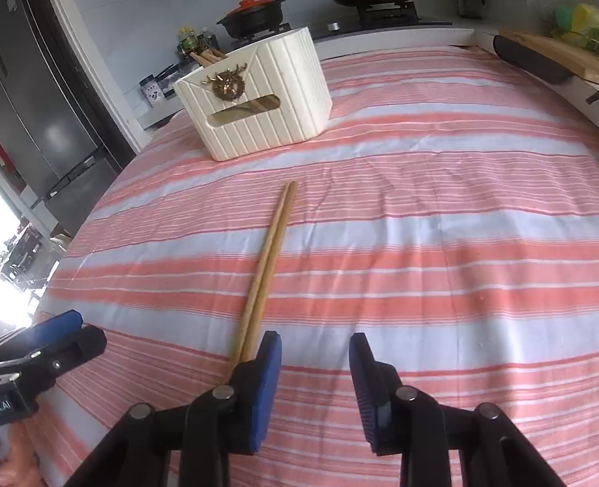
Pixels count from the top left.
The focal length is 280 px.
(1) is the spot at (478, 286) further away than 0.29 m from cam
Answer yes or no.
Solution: no
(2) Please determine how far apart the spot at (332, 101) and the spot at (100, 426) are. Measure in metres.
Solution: 0.468 m
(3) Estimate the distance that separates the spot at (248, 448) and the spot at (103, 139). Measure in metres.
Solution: 1.074 m
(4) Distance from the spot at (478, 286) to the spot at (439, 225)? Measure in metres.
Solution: 0.053 m
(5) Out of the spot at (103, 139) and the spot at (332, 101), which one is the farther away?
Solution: the spot at (103, 139)
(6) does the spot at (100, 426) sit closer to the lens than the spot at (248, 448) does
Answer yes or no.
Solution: no
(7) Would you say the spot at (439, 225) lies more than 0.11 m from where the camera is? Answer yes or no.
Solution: yes
